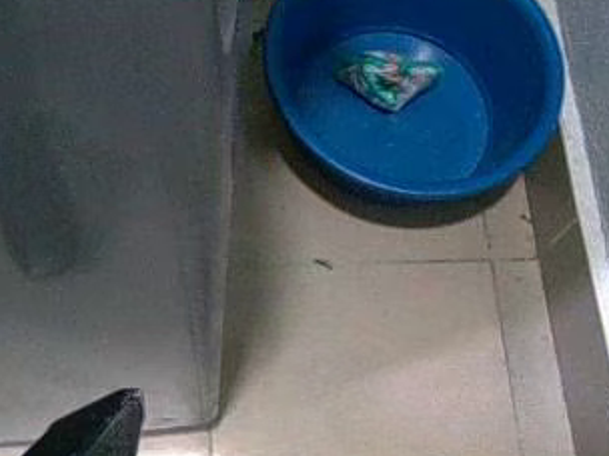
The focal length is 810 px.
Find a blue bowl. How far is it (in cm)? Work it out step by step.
Location: (493, 101)
Edges: (265, 68), (561, 68)
Span in pixels = 561 − 265 = 296 px
Real span ≈ 27.7 cm
Depth = focal length × real span ÷ span in pixels = 810 × 27.7 ÷ 296 = 75.8 cm
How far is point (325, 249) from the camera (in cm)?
80.1
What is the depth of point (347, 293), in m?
0.782
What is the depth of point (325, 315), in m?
0.770
